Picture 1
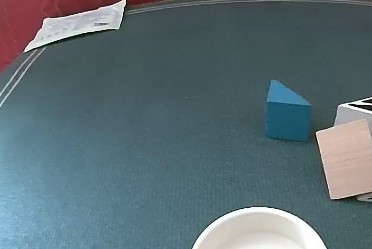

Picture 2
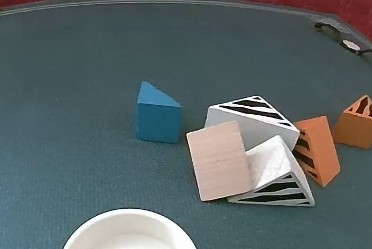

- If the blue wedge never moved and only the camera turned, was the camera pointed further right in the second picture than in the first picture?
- Yes.
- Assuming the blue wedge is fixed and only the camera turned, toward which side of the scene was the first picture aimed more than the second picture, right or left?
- Left.
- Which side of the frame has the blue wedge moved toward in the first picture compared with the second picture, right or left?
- Right.
